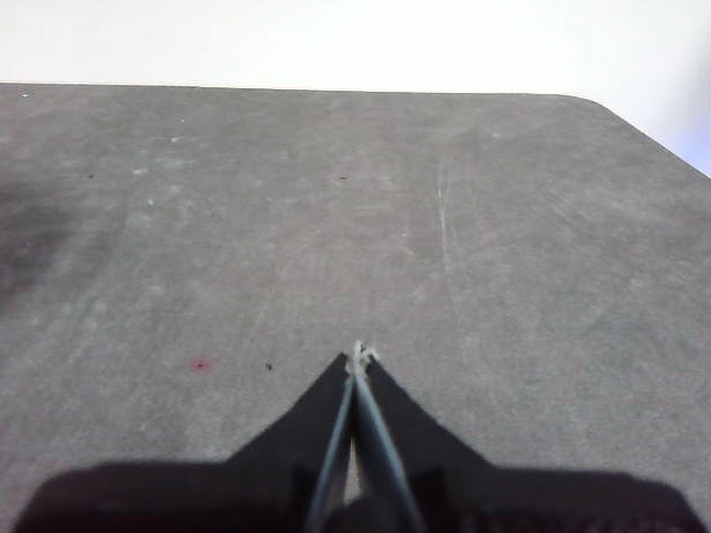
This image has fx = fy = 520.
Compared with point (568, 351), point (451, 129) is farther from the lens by 314 millimetres.
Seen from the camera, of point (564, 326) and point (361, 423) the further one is point (564, 326).
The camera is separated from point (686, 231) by 442 millimetres.
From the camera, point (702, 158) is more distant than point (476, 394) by 471 millimetres.
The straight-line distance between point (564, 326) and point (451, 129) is 359 millimetres.
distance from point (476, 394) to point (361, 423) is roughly 188 millimetres
